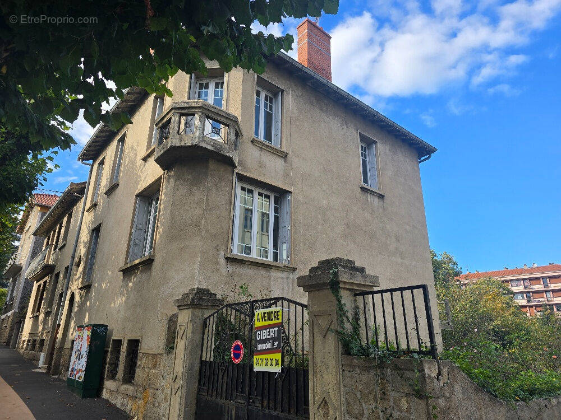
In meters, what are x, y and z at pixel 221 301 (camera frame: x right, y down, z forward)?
(-1.10, 1.70, 6.82)

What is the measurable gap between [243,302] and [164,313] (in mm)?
2744

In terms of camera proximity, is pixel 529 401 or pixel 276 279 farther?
pixel 276 279

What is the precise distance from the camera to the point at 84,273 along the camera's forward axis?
13766 mm

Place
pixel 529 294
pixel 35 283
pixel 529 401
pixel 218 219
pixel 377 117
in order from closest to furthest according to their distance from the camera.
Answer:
pixel 529 401
pixel 218 219
pixel 377 117
pixel 35 283
pixel 529 294

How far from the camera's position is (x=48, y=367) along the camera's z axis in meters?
14.5

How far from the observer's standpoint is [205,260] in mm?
7793

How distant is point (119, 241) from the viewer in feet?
36.2

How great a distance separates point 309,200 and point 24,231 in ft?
124

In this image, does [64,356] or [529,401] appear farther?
[64,356]

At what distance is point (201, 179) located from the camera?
844 cm

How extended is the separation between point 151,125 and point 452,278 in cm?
3518

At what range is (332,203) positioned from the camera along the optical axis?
1075 cm

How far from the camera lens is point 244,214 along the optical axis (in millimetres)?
8969

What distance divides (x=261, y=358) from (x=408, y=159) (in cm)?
1148

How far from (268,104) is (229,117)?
7.41ft

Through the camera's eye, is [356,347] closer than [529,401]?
Yes

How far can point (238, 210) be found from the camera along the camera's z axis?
8789 millimetres

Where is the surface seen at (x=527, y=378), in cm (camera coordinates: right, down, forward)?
(437, 299, 646)

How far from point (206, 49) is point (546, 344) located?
20728mm

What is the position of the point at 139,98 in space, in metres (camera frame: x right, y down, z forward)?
(-4.80, -3.80, 12.49)

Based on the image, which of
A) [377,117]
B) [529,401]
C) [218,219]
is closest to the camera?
[529,401]

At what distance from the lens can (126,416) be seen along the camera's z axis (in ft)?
26.1
